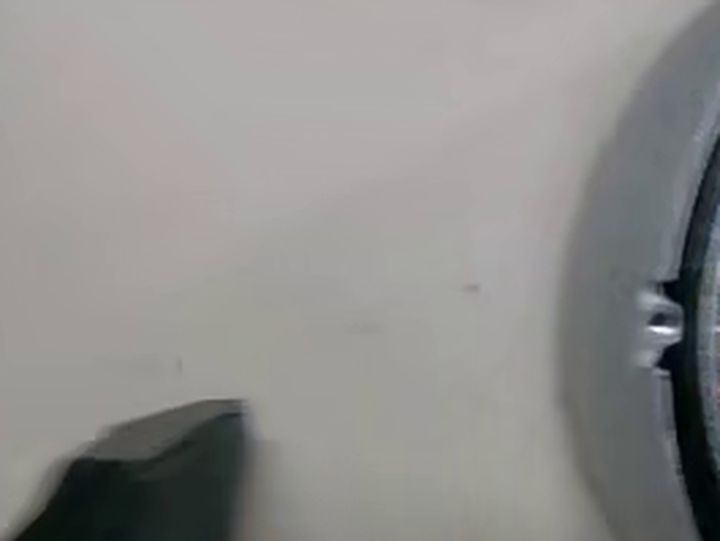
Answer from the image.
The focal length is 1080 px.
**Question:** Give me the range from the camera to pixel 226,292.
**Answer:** Around 4.4 inches.

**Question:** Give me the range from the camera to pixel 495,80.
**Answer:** Around 4.7 inches.

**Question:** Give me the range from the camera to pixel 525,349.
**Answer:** Around 4.6 inches.

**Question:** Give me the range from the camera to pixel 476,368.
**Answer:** Around 4.5 inches.

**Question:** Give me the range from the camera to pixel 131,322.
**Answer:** Around 4.4 inches.

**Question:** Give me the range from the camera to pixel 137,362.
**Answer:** Around 4.4 inches.

